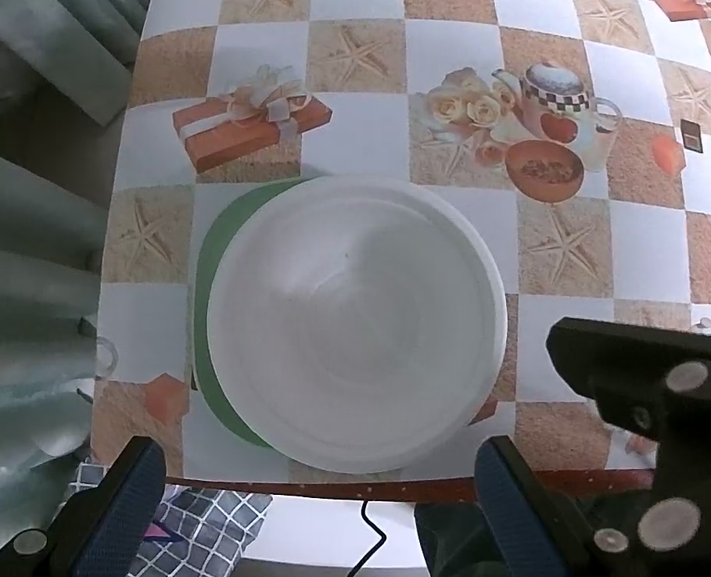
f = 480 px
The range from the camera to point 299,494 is 231mm.
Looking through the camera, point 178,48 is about 254mm away.
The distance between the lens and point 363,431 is 193mm.
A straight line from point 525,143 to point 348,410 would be 168mm long.
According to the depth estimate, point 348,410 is 200mm from the camera.
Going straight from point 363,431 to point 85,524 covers 137mm.
